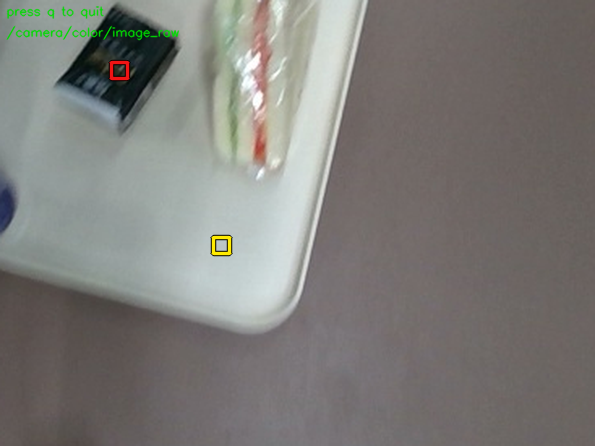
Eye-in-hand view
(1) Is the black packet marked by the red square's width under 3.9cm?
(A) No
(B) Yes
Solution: A
